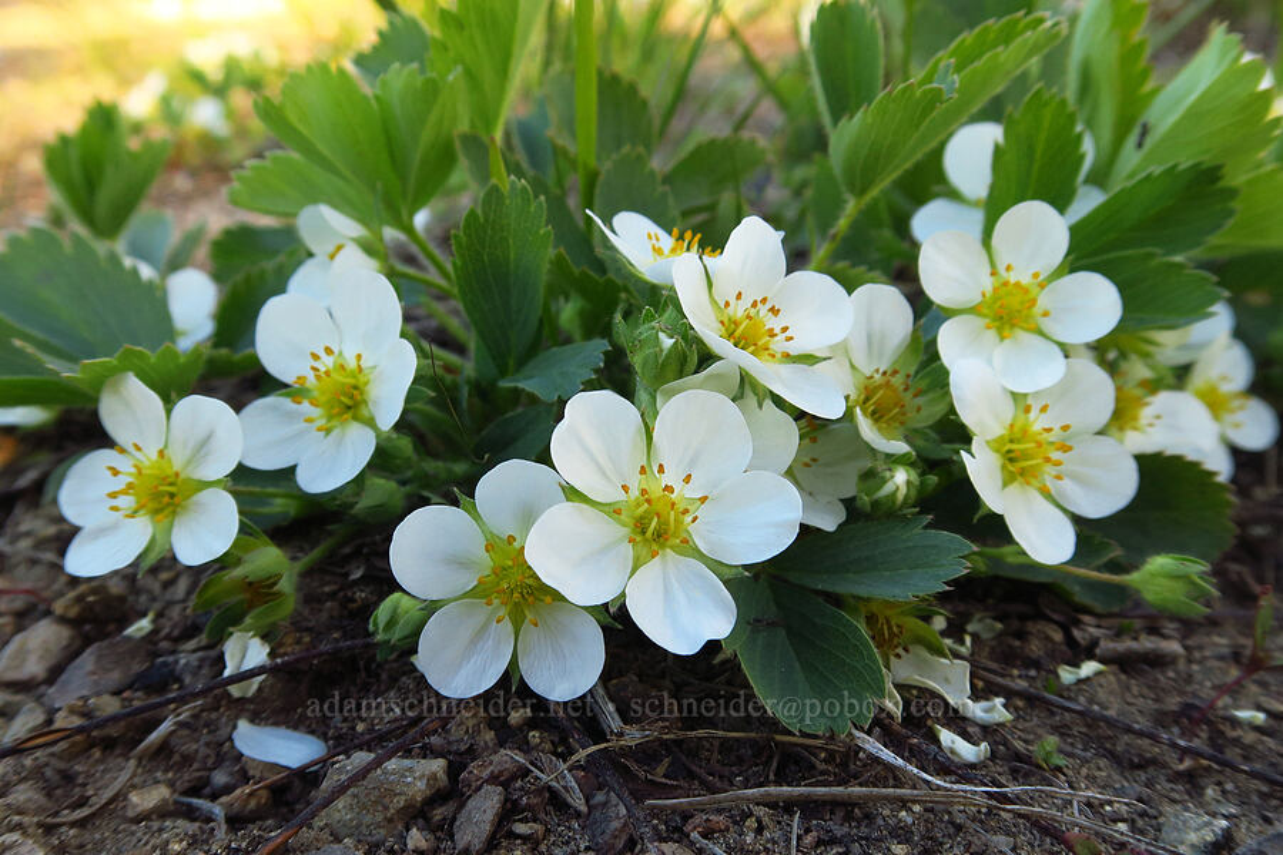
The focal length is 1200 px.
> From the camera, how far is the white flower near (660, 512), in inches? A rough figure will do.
approximately 4 inches
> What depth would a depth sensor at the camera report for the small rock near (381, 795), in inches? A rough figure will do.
approximately 4 inches
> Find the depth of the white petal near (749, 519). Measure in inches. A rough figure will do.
approximately 4 inches
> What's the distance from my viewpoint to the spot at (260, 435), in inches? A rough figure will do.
approximately 5 inches
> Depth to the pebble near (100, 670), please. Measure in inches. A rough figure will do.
approximately 5 inches
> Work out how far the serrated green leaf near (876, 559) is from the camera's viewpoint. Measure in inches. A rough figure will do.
approximately 4 inches
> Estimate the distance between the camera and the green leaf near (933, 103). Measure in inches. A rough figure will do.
approximately 5 inches
